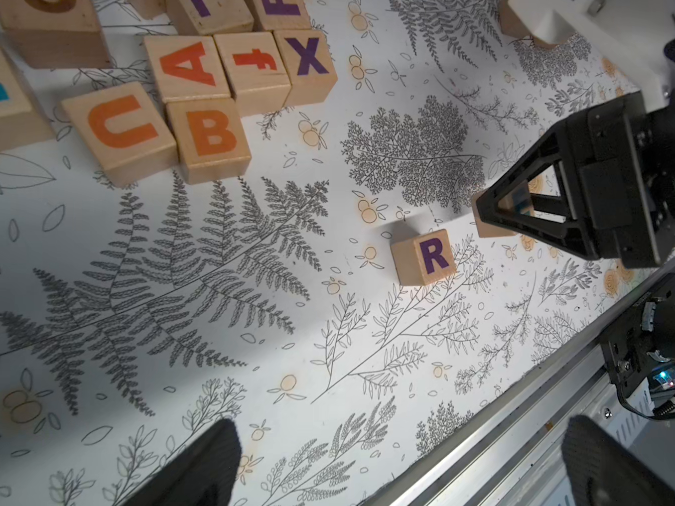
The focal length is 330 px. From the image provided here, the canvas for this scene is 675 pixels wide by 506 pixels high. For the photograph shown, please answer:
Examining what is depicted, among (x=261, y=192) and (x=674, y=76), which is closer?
(x=674, y=76)

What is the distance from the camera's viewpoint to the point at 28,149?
0.175m

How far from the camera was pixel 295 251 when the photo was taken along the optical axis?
21.3cm

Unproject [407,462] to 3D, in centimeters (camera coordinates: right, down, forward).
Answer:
(4.9, 13.3, 22.7)

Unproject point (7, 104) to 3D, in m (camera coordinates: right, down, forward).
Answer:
(-0.121, -0.053, 0.149)

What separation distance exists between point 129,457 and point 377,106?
23.5cm

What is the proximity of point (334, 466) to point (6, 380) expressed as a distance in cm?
15.7

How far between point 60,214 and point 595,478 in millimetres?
222

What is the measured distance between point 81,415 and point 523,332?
11.64 inches

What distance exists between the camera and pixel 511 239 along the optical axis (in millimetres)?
282

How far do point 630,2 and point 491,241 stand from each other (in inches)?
7.05

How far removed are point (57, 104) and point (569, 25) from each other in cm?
24.1

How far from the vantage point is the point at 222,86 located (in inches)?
6.93

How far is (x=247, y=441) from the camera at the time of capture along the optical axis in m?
0.195

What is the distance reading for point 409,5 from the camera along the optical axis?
26.2 centimetres

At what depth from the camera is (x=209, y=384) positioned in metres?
0.191

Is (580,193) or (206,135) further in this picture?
(206,135)

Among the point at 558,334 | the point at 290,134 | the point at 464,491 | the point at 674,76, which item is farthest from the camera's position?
the point at 558,334

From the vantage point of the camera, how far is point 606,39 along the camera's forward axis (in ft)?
0.408

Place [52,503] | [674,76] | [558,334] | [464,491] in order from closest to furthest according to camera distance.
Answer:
[674,76] < [52,503] < [464,491] < [558,334]

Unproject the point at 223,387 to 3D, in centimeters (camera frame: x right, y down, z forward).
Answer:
(-5.7, 6.6, 19.3)

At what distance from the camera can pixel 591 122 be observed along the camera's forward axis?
0.392 ft

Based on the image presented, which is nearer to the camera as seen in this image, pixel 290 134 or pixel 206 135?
pixel 206 135
